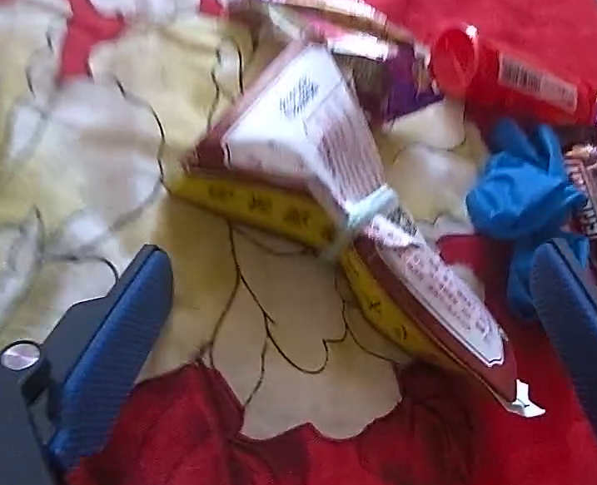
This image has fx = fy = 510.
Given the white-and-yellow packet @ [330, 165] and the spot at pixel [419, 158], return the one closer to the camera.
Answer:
white-and-yellow packet @ [330, 165]
